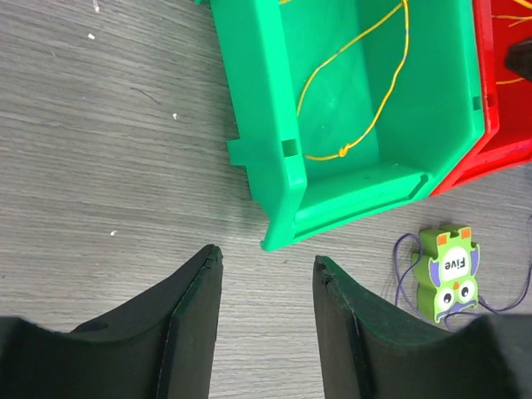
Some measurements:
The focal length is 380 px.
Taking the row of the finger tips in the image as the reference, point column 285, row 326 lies below it.
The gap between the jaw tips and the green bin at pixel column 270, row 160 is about 5 cm.
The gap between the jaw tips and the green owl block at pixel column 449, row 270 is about 20 cm.
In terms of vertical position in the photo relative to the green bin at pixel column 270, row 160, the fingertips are further down.
